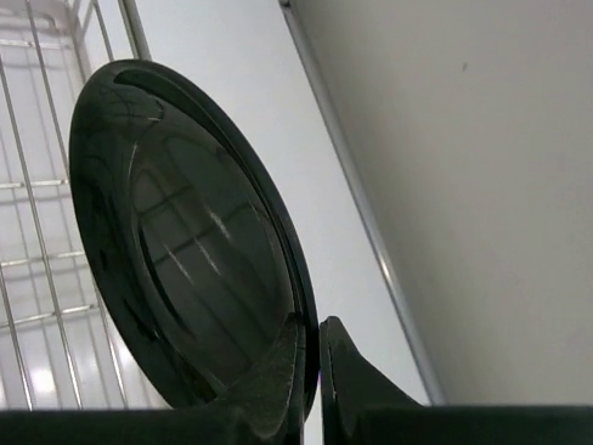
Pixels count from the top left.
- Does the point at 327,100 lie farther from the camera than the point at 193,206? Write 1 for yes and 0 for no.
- 1
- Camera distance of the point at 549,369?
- roughly 0.453 metres
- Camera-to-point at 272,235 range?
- roughly 0.146 metres
